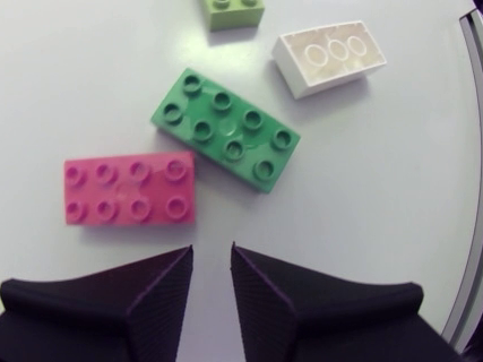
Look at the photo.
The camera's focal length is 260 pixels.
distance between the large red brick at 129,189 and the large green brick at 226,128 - 2.0 inches
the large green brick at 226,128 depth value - 4.4 inches
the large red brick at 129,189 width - 1.2 inches
